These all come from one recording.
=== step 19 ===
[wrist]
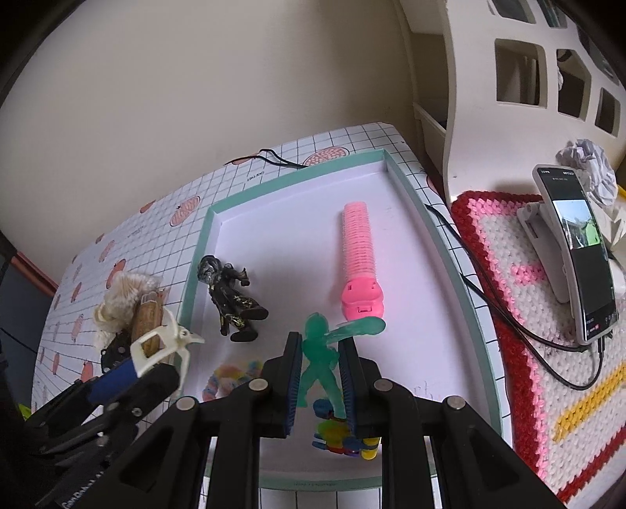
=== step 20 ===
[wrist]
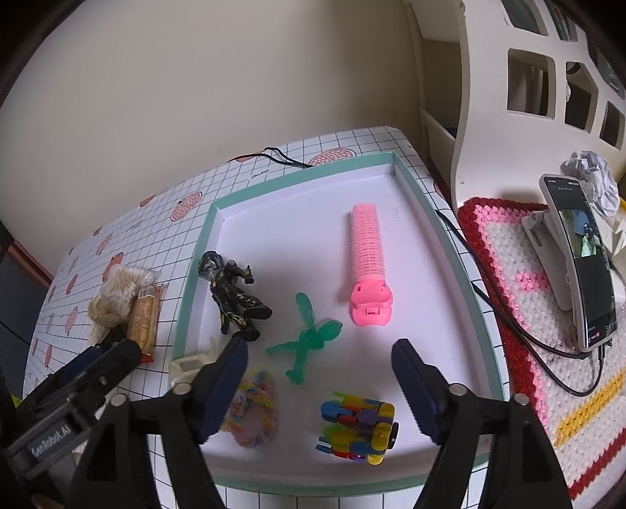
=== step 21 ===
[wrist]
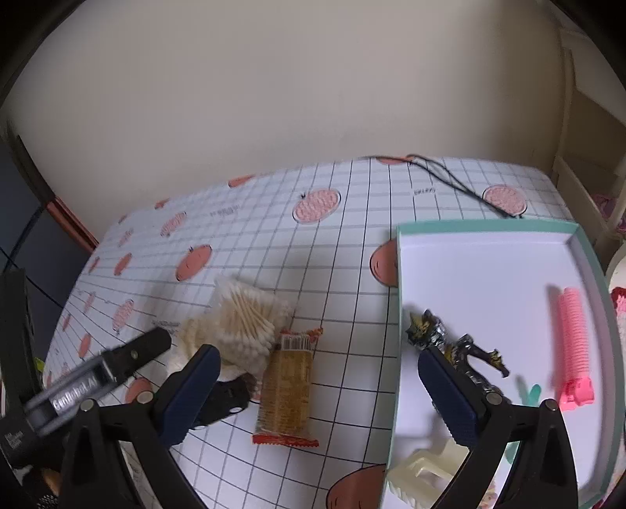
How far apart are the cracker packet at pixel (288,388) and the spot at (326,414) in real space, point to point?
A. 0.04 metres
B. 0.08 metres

A

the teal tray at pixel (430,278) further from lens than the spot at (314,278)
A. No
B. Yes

A

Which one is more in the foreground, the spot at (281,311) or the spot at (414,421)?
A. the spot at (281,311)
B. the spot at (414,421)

B

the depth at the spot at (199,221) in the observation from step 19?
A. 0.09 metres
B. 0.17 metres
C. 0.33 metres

C

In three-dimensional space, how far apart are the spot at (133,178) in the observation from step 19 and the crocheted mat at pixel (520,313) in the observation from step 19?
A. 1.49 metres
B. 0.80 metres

B

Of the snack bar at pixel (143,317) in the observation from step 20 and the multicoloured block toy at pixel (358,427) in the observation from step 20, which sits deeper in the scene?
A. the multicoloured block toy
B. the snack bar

B

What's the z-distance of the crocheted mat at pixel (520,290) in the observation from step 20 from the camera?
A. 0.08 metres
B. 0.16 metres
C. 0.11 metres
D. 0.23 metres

B

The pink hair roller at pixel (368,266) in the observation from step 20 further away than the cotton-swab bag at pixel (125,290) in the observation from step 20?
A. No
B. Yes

A

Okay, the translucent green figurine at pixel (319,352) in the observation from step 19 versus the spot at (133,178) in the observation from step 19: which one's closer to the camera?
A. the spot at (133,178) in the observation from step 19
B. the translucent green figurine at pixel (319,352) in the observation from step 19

B

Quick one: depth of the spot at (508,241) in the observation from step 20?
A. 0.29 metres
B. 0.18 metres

B

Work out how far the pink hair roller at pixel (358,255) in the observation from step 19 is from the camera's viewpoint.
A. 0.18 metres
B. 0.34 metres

A

